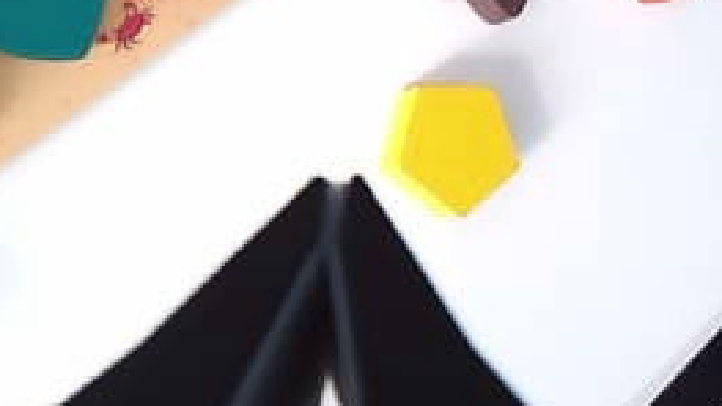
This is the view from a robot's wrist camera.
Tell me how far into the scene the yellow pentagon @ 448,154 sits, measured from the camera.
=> 31.6 cm
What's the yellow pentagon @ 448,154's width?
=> 3.5 cm
